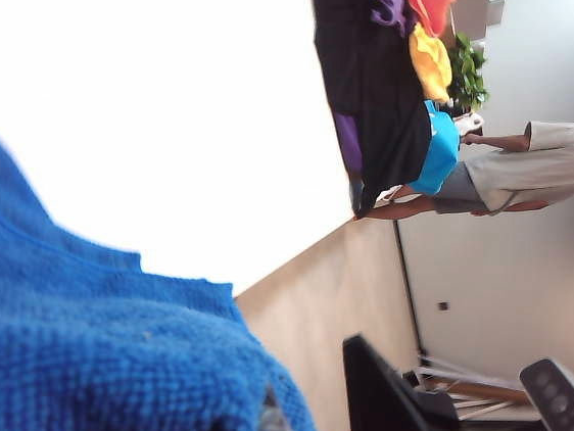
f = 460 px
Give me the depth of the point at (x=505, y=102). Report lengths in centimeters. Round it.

322 centimeters.

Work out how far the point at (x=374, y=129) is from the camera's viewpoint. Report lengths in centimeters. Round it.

67 centimeters.

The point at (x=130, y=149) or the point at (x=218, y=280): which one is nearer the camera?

The point at (x=130, y=149).

